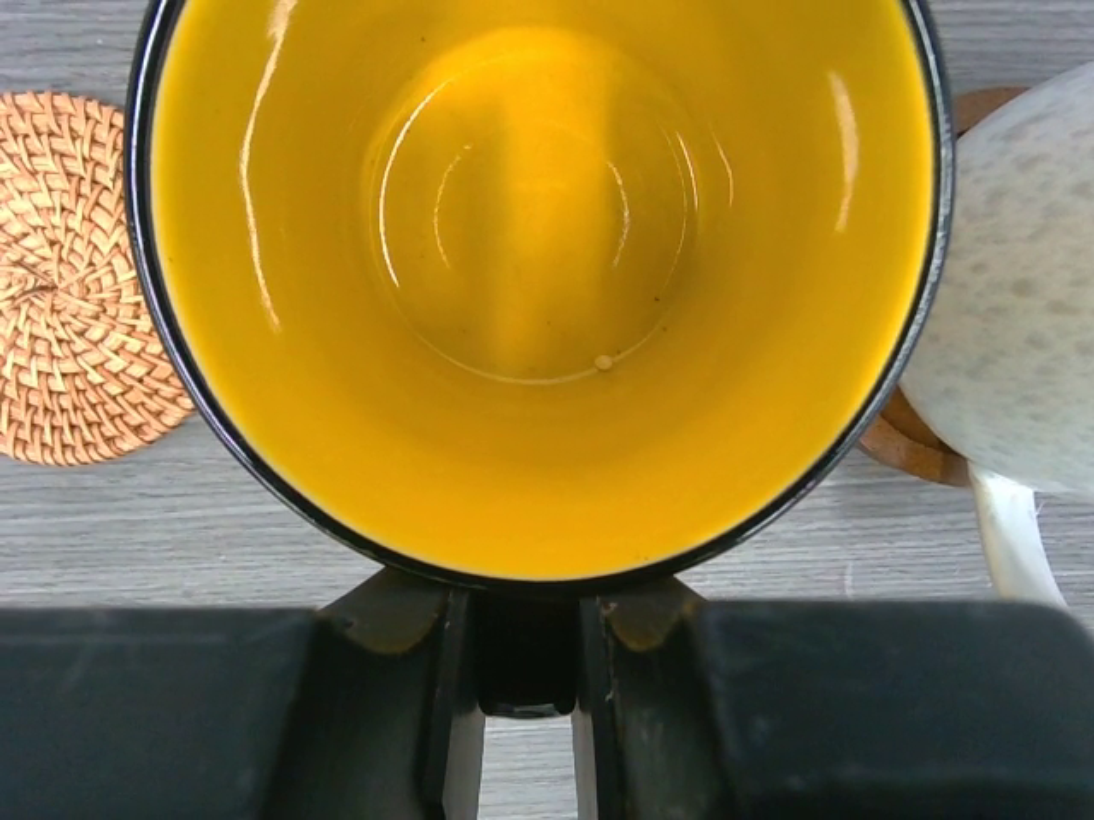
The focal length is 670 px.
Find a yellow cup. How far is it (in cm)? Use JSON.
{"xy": [537, 289], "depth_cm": 13.6}
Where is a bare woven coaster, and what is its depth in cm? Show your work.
Position in the image: (93, 392)
Endpoints: (96, 103), (96, 462)
Span in the image = 462 - 103 = 359 px
Real span ≈ 9.5 cm
Distance from the camera = focal length × real span / span in the image = 670 × 9.5 / 359 = 17.7 cm
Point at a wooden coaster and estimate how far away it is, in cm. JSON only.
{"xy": [901, 443], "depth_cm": 18.9}
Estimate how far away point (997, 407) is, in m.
0.13
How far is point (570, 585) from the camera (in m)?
0.08
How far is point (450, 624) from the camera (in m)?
0.08
